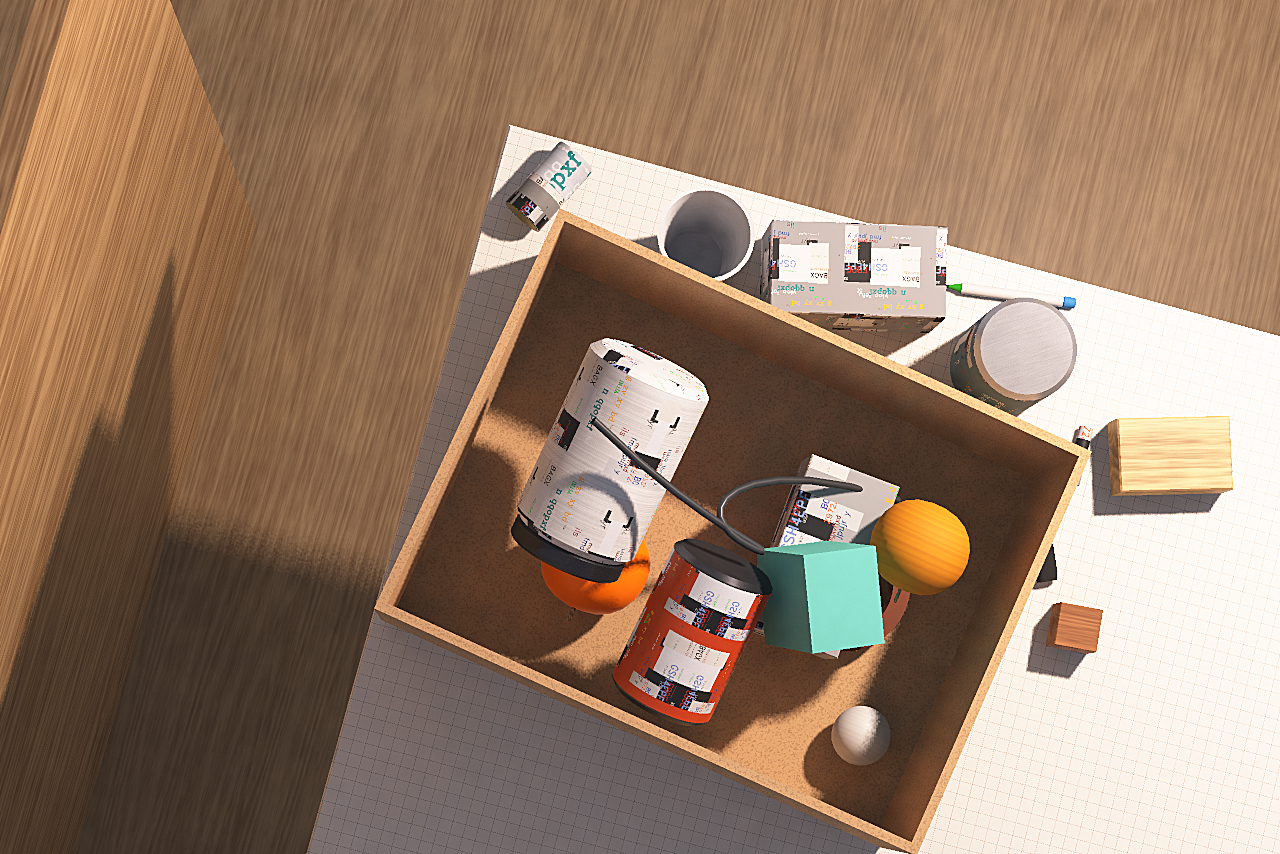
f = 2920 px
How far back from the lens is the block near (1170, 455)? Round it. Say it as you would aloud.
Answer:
two hundred fourteen centimetres
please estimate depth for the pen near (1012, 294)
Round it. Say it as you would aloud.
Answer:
two hundred seventeen centimetres
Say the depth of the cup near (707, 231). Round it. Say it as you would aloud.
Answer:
two hundred fifteen centimetres
